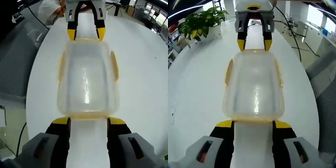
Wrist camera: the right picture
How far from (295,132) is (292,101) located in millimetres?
89

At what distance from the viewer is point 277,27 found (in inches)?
115.59

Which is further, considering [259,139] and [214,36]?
[214,36]

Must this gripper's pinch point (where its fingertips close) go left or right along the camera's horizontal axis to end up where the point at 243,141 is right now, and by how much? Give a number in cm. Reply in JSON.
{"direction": "left", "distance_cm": 2.4}

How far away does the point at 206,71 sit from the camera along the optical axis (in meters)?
0.270

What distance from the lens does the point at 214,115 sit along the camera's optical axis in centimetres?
17.8

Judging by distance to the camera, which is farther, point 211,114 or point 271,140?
point 211,114

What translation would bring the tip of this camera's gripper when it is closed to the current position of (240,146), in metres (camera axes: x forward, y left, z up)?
(0.010, 0.031, -0.097)

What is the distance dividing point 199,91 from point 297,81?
345 mm

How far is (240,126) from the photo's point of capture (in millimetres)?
162

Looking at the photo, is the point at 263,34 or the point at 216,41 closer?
the point at 263,34

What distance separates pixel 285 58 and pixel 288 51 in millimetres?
70

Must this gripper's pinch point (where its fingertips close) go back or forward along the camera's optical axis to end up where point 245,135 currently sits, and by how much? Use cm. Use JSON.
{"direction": "forward", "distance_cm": 2.6}

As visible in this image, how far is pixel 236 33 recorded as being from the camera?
462mm

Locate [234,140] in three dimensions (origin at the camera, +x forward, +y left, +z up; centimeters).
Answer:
(14.1, 4.4, -13.9)

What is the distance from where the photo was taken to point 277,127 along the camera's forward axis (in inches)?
3.13

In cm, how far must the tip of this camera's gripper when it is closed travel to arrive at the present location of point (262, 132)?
7.2

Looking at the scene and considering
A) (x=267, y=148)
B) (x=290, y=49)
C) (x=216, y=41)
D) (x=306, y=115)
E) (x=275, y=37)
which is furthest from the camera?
(x=216, y=41)

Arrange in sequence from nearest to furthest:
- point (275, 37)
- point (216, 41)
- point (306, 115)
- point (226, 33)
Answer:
1. point (306, 115)
2. point (275, 37)
3. point (216, 41)
4. point (226, 33)

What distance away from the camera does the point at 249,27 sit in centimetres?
54.8

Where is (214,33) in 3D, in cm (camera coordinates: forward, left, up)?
(40.3, 28.4, 37.5)

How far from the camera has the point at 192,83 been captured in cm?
24.7

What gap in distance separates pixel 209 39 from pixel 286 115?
663 mm

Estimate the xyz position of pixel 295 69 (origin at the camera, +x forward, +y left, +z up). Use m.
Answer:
(0.244, -0.164, 0.058)

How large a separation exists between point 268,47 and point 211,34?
19.32 inches

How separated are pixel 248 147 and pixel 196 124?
173 millimetres

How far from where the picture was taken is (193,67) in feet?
1.003
